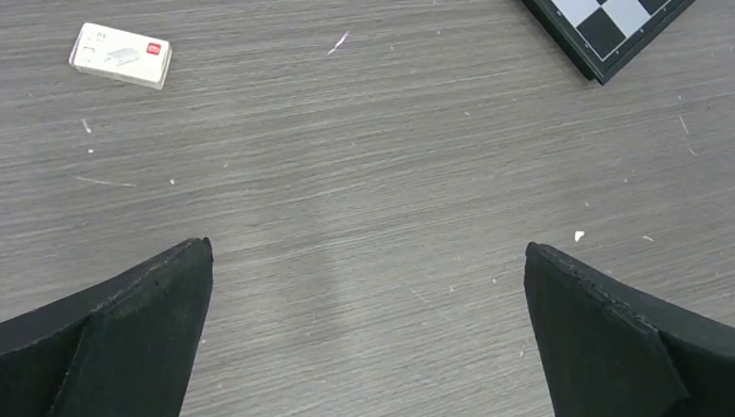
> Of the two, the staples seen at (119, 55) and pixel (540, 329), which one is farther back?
staples seen at (119, 55)
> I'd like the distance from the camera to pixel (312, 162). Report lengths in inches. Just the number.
15.0
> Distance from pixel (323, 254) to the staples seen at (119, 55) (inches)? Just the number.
7.5
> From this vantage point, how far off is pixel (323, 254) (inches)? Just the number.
14.6
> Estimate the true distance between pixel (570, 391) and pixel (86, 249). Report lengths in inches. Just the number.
12.5
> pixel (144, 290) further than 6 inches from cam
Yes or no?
No
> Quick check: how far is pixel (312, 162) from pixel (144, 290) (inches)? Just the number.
11.0
